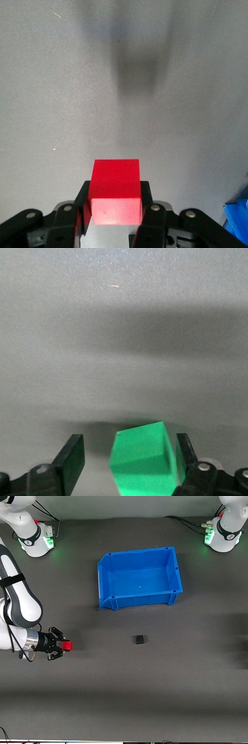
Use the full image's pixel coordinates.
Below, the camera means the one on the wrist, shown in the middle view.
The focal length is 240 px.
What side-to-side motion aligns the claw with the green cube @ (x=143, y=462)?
0.9 cm right
